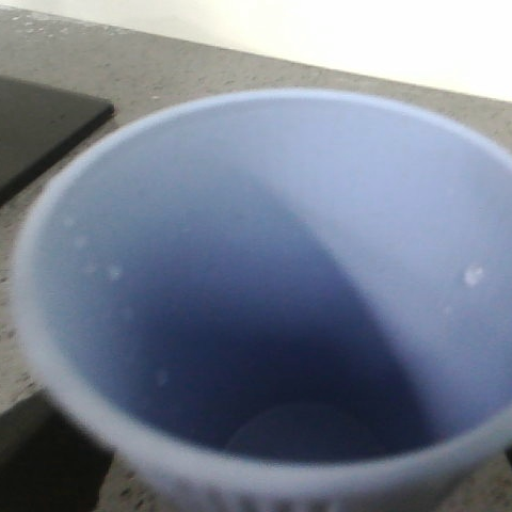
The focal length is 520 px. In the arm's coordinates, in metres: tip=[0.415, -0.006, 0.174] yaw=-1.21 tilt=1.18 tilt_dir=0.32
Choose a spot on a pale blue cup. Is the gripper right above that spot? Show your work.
Pale blue cup: pixel (297, 289)
Where the gripper would land: (310, 483)
Gap right in the picture ≈ -0.007 m
Gap up in the picture ≈ 0.027 m
Picture right, in the arm's axes = (cos(yaw), sin(yaw)) = (cos(-1.21), sin(-1.21)) = (0.353, -0.936)
Picture up, in the arm's axes = (-sin(yaw), cos(yaw)) = (0.936, 0.353)
Move = gap right × picture right + gap up × picture up = -0.007 × (0.353, -0.936) + 0.027 × (0.936, 0.353) = (0.023, 0.016) m
New position = tip + move = (0.415, -0.006) + (0.023, 0.016) = (0.438, 0.010) m
Distance to move = √(0.023² + 0.016²) = 0.028 m
Lined up (within 0.02 m)? 0.028 ≥ 0.02, so no
